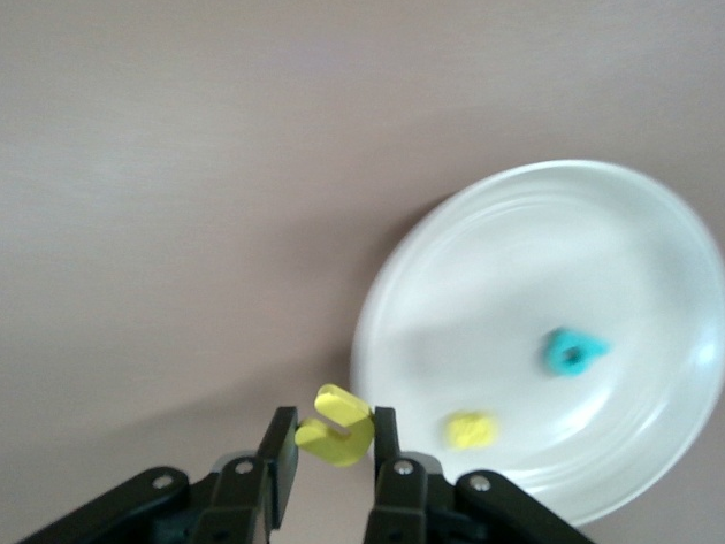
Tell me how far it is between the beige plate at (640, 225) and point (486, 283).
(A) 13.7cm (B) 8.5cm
B
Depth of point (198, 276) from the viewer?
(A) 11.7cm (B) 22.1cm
B
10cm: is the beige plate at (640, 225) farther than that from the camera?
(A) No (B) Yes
B
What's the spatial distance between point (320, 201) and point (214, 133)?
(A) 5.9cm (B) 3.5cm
A
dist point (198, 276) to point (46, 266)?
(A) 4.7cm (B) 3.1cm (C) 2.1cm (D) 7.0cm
D
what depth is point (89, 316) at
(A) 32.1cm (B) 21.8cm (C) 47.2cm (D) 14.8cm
B
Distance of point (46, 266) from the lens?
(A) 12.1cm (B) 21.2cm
B
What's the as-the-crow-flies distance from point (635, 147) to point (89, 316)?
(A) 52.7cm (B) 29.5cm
B
